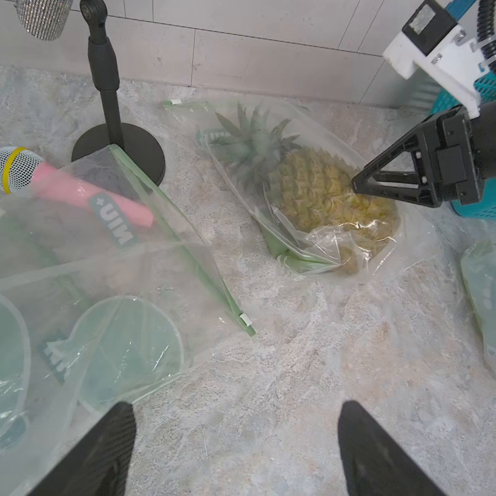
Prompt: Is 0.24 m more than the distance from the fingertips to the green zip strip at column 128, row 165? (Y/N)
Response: N

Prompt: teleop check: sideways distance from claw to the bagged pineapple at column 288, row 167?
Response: 0.055 m to the right

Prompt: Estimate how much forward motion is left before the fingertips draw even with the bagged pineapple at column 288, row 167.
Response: 0.273 m

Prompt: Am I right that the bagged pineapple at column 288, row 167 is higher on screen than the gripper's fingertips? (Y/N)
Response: Y

